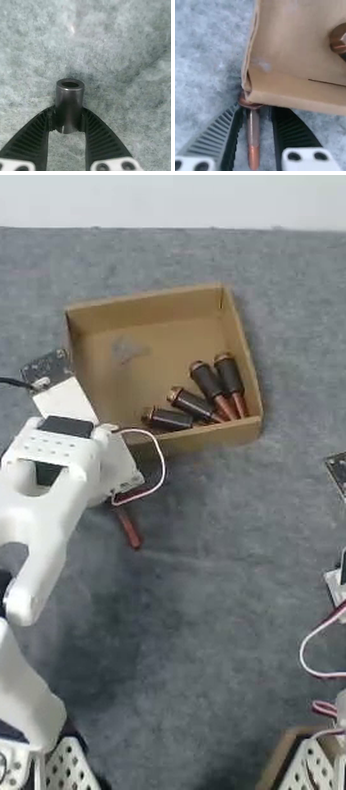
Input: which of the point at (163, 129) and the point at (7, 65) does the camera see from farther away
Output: The point at (163, 129) is further away.
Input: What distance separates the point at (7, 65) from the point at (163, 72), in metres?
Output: Just about 0.113 m.
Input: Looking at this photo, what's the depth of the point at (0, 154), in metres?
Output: Roughly 0.077 m from the viewpoint.
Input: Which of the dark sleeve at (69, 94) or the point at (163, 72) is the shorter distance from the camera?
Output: Pretty sure it's the dark sleeve at (69, 94).
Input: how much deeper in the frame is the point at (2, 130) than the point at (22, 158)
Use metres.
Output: Close to 0.046 m.
